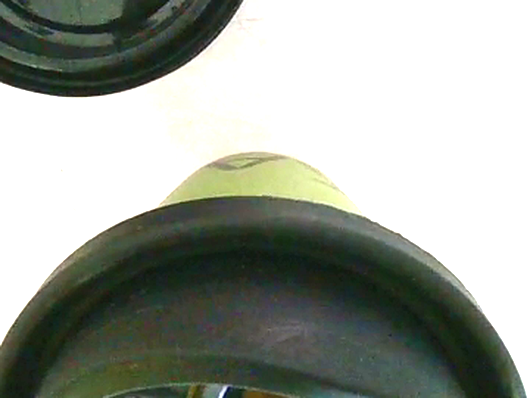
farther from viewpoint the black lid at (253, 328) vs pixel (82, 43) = pixel (82, 43)
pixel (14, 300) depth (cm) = 20
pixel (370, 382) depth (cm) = 7
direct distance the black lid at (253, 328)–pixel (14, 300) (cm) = 16
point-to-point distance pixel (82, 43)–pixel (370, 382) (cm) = 11
